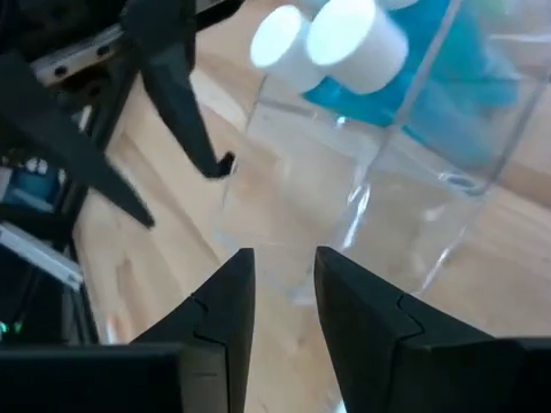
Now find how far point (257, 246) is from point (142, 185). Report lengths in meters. 0.206 m
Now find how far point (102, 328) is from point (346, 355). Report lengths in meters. 0.382 m
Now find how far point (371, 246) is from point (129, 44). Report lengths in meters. 0.147 m
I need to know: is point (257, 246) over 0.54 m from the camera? no
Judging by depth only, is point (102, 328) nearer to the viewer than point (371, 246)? no
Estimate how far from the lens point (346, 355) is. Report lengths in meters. 0.083 m
